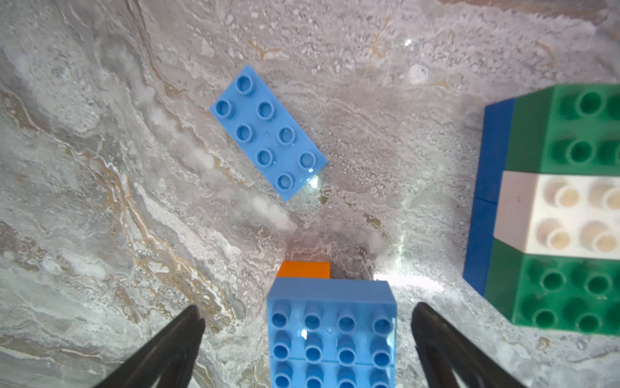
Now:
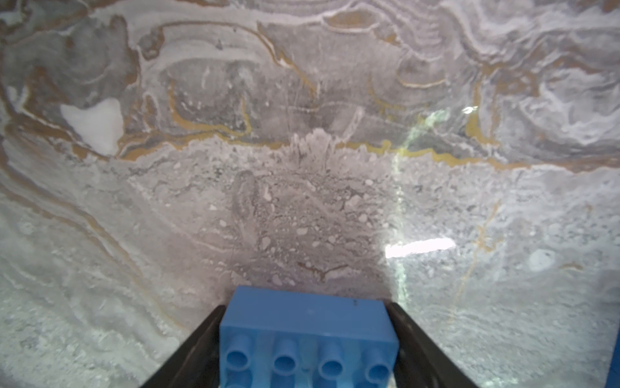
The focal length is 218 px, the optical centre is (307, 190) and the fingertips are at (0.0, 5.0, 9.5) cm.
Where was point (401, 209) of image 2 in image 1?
[322, 10]
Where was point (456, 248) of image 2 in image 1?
[357, 50]
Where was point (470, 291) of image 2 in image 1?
[364, 91]
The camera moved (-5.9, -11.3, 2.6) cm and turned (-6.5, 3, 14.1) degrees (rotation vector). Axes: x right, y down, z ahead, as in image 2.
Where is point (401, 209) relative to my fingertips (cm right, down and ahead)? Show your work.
Match in image 1: (322, 10)
Lens distortion: small
Corrected for the turn = (322, 10) rotated by (6.5, -3, -14.1) degrees = (259, -33)
Shift in y = -33 - 209 = -242 px
Pixels from centre = -33 - 190 = -223 px
Depth = (focal length * move down - pixels from centre * move ahead) / shift = (218 * (-11.3) - (-223) * 2.6) / (-242) = (-2463.4 - (-579.8)) / (-242) = -1883.6 / (-242) = 7.8 cm
Right of the camera = (x - centre x) * depth / focal length = (401 - 307) * 7.8 / 218 = 3.4 cm
Down from the camera = (y - centre y) * depth / focal length = (209 - 190) * 7.8 / 218 = 0.7 cm
Offset = (right, down, depth) - fingertips = (3.4, 0.7, 7.8) - (0.0, 5.0, 9.5) = (3.4, -4.3, -1.7) cm
Between the fingers? no
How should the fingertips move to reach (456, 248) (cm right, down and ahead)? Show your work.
Match in image 1: (357, 50)
Lens distortion: small
Corrected for the turn = (357, 50) rotated by (6.5, -3, -14.1) degrees = (308, 6)
Shift in y = 6 - 248 = -242 px
Pixels from centre = 6 - 190 = -184 px
Depth = (focal length * move down - pixels from centre * move ahead) / shift = (218 * (-11.3) - (-184) * 2.6) / (-242) = (-2463.4 - (-478.4)) / (-242) = -1985 / (-242) = 8.2 cm
Right of the camera: about 5.6 cm
Down from the camera: about 2.0 cm
Offset = (right, down, depth) - fingertips = (5.6, 2.0, 8.2) - (0.0, 5.0, 9.5) = (5.6, -3.0, -1.3) cm
Between the fingers? no
